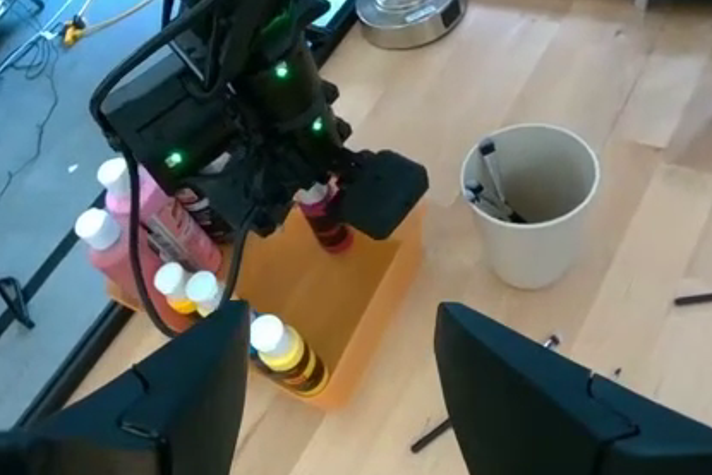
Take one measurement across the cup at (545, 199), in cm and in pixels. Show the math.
Real size ≈ 7.9 cm
Edge pixels: (477, 224), (598, 181)
Apparent size = √((598 − 477)² + (224 − 181)²) = 128 px
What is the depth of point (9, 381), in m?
1.75
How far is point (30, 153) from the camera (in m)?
2.42
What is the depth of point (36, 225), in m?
2.13
